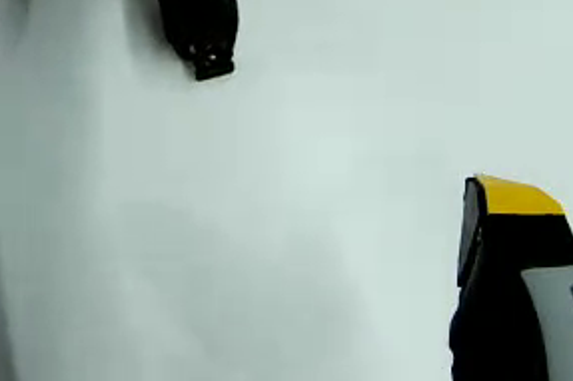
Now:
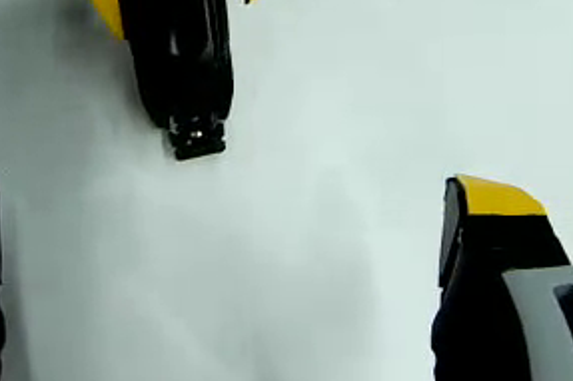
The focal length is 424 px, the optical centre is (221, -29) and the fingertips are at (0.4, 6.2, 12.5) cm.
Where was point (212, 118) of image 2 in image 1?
[223, 45]
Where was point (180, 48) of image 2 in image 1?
out of view
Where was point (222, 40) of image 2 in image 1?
out of view
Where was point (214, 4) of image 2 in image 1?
out of view
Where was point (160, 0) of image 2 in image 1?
out of view
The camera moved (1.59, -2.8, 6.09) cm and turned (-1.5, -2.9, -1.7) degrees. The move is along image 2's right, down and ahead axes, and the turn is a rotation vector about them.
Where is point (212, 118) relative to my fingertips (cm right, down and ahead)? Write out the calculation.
In image 1: (223, 45)
Lens distortion: small
Without the rotation = (223, 45) rotated by (1.5, 2.9, 1.7) degrees = (242, 34)
Shift in y = 34 - 118 = -84 px
Pixels from centre = 34 - (-29) = 63 px
Depth = (focal length × move down - pixels from centre × move ahead) / shift = (424 × (-2.8) - 63 × 6.09) / (-84) = (-1187.2 - 383.67) / (-84) = -1570.87 / (-84) = 18.7 cm
Right of the camera ≈ -0.4 cm
Down from the camera ≈ 6.7 cm
Offset = (right, down, depth) - fingertips = (-0.4, 6.7, 18.7) - (0.4, 6.2, 12.5) = (-0.8, 0.5, 6.2) cm
Between the fingers? no
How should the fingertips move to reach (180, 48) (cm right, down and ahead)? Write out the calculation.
In image 1: out of view, so can't triangulate
Estimated depth ≈ 17.5 cm
Right of the camera = (x - centre x) × depth / focal length = (180 - 221) × 17.5 / 424 = -1.7 cm
Down from the camera = (y - centre y) × depth / focal length = (48 - (-29)) × 17.5 / 424 = 3.2 cm
Offset = (right, down, depth) - fingertips = (-1.7, 3.2, 17.5) - (0.4, 6.2, 12.5) = (-2.1, -3.0, 5.0) cm
Between the fingers? no
